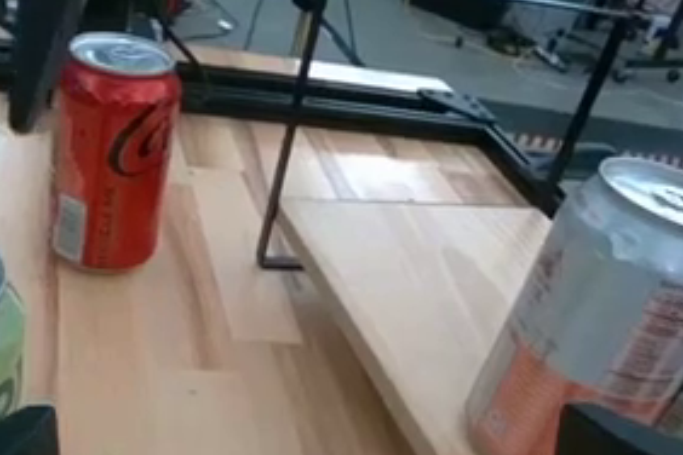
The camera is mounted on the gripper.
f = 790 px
Q: real length of the red can?
(A) 6.7 cm (B) 13.1 cm
A: (B) 13.1 cm
Q: In this image, is the red can narrower than 4 cm?
(A) No (B) Yes
A: (A) No
Q: Need depth of the red can from the camera.
(A) 27.8 cm (B) 58.8 cm (C) 40.4 cm (D) 19.1 cm
A: (C) 40.4 cm
Q: What's the range from the camera to the shelf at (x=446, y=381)?
(A) 36.1 cm (B) 17.2 cm
A: (A) 36.1 cm
